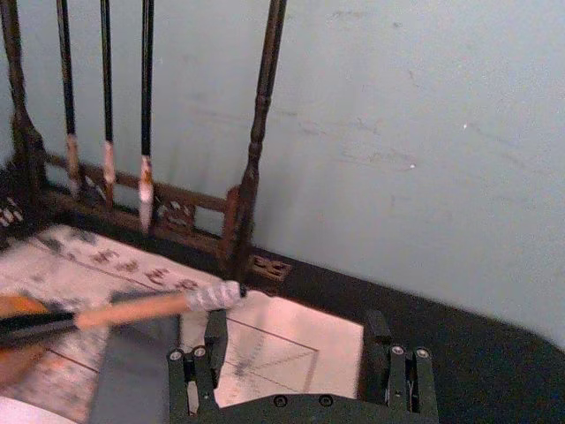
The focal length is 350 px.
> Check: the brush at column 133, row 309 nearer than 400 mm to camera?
yep
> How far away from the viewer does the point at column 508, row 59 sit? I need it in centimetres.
31.6
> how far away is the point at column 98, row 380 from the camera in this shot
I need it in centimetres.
19.3
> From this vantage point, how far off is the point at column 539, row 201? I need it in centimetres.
35.2
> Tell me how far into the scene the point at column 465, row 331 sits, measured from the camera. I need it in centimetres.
37.6
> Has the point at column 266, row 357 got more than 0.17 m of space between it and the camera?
yep
